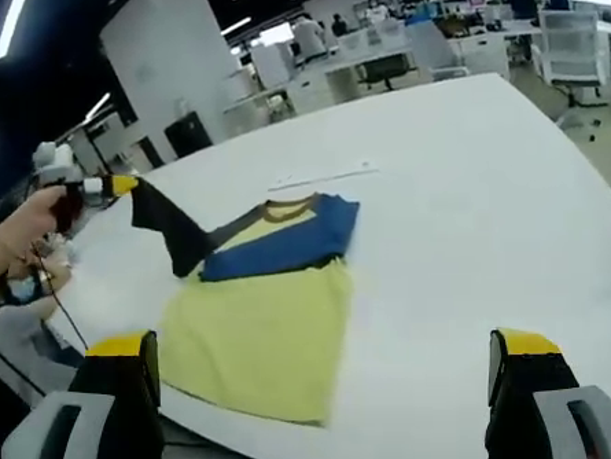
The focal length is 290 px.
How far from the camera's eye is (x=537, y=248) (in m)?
0.29

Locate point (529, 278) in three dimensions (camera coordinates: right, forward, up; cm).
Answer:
(27.0, 27.4, -6.6)

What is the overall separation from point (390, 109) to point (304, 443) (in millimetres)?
929

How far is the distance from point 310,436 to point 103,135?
20.324 ft

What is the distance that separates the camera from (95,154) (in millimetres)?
4782

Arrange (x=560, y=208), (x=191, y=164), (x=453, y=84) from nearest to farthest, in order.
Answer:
(x=560, y=208) < (x=453, y=84) < (x=191, y=164)

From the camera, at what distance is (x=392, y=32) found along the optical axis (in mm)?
1947

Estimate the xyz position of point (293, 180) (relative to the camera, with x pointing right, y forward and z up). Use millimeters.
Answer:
(-32, 734, 124)

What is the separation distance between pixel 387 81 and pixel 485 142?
291.8cm

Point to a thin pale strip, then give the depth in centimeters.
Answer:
[327, 173], 68.8 centimeters

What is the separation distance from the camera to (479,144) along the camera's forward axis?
521 mm

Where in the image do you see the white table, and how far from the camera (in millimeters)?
[478,235], 363 millimeters

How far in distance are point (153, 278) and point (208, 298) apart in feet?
0.81

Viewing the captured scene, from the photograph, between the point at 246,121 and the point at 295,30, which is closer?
the point at 246,121

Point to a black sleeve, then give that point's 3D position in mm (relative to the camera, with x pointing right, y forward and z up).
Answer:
(180, 232), at (-238, 519, -10)

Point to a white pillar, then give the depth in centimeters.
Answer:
(164, 57), 252.7 centimeters

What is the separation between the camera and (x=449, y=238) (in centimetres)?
38.4

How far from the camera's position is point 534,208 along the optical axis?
34.0 centimetres

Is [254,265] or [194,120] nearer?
[254,265]

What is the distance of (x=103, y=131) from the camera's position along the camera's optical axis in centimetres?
447.6

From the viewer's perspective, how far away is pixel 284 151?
0.93 m
